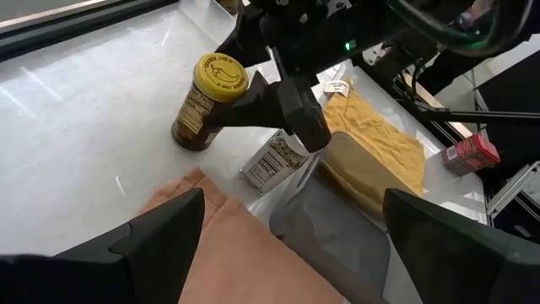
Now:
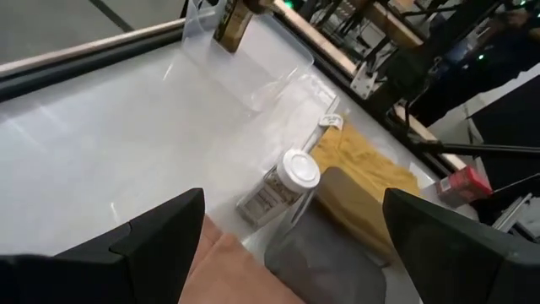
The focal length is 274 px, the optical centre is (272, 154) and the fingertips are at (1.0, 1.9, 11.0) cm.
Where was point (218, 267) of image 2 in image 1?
[224, 231]
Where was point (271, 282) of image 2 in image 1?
[276, 246]
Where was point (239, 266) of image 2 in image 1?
[245, 231]
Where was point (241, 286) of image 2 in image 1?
[248, 250]
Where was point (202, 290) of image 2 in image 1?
[211, 251]
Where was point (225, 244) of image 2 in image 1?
[231, 209]
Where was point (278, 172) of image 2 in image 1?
[283, 136]
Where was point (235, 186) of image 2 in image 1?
[239, 150]
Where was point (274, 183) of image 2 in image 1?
[279, 147]
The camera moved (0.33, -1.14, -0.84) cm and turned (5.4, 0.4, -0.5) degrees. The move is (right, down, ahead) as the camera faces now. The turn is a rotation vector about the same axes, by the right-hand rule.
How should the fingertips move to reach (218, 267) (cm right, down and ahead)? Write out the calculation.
Same point in image 1: (224, 231)
Lens distortion: small
Without the rotation = (224, 231) rotated by (-5.4, -0.4, 0.5) degrees = (220, 259)
Parallax in y = 259 - 267 = -8 px, too small to triangulate
Depth ≈ 27.4 cm
Right of the camera = (x - centre x) × depth / focal length = (218 - 272) × 27.4 / 274 = -5.4 cm
Down from the camera = (y - centre y) × depth / focal length = (267 - 154) × 27.4 / 274 = 11.3 cm
Offset = (right, down, depth) - fingertips = (-5.4, 11.3, 27.4) - (1.0, 1.9, 11.0) = (-6.4, 9.4, 16.4) cm
Between the fingers? no
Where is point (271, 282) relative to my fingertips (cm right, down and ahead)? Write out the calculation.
Same point in image 1: (276, 246)
Lens distortion: small
Without the rotation = (276, 246) rotated by (-5.4, -0.4, 0.5) degrees = (273, 276)
Parallax in y = 276 - 282 = -6 px, too small to triangulate
Depth ≈ 29.1 cm
Right of the camera = (x - centre x) × depth / focal length = (271 - 272) × 29.1 / 274 = -0.1 cm
Down from the camera = (y - centre y) × depth / focal length = (282 - 154) × 29.1 / 274 = 13.6 cm
Offset = (right, down, depth) - fingertips = (-0.1, 13.6, 29.1) - (1.0, 1.9, 11.0) = (-1.1, 11.7, 18.1) cm
Between the fingers? no
